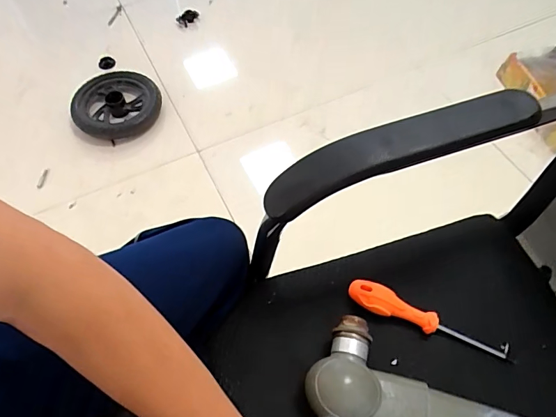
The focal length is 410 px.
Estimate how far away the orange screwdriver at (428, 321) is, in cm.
48.4
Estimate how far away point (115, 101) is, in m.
1.238
